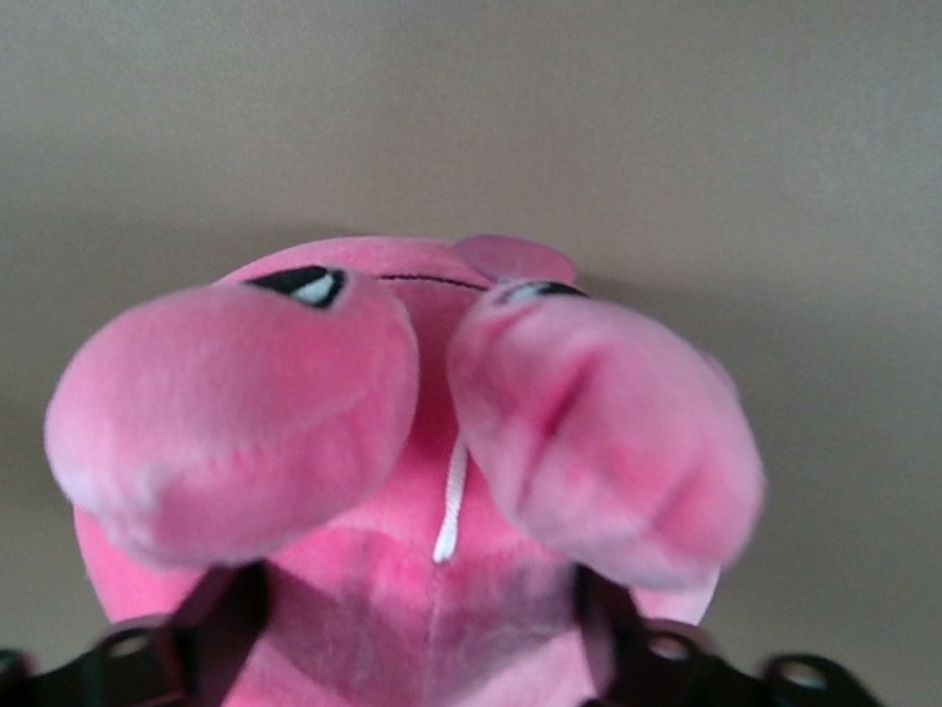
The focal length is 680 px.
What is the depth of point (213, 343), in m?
0.086
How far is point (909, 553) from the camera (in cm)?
27.9
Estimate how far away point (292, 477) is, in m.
0.089
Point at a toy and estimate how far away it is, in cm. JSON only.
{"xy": [380, 472], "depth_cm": 10.0}
